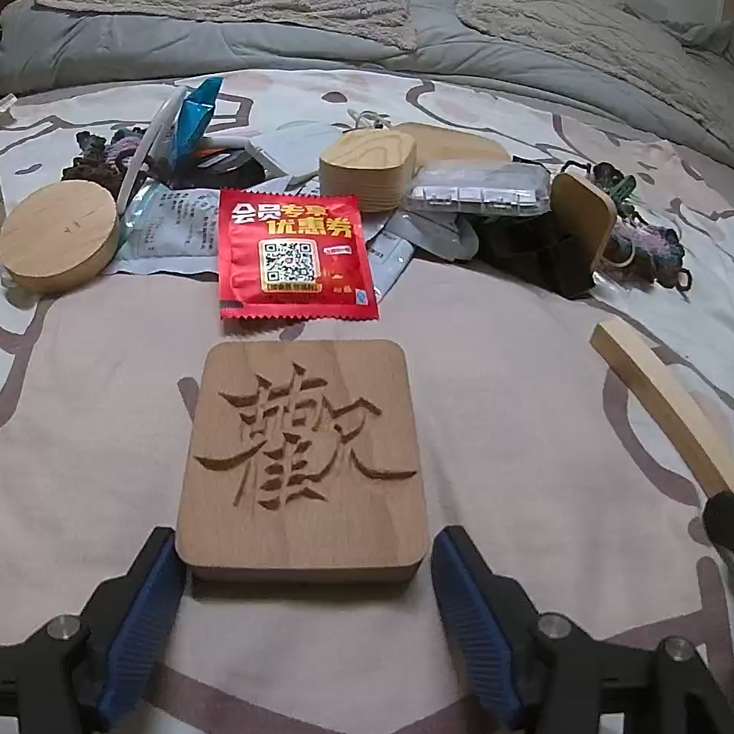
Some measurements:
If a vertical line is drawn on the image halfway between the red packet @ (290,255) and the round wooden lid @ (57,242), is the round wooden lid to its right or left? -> Left.
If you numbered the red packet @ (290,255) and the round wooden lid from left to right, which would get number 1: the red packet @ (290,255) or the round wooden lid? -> The round wooden lid.
